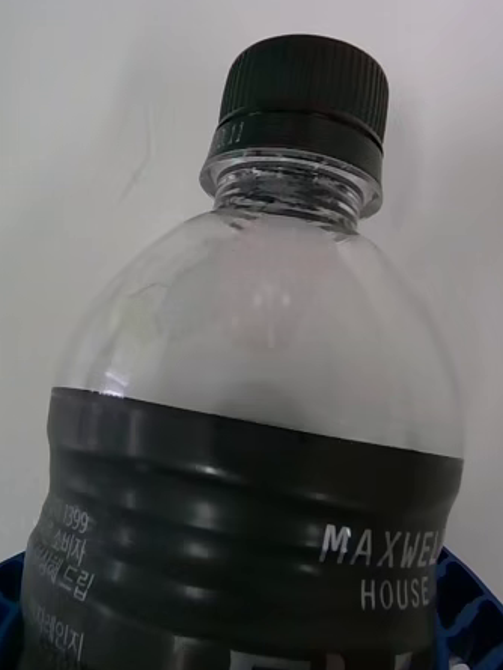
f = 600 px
Estimate the true distance between the spot at (502,139) and the spot at (402,17). Use mm. Number only.

39

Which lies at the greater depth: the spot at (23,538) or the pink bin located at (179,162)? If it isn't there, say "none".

none

Is a bottle visible? Yes or no?

Yes.

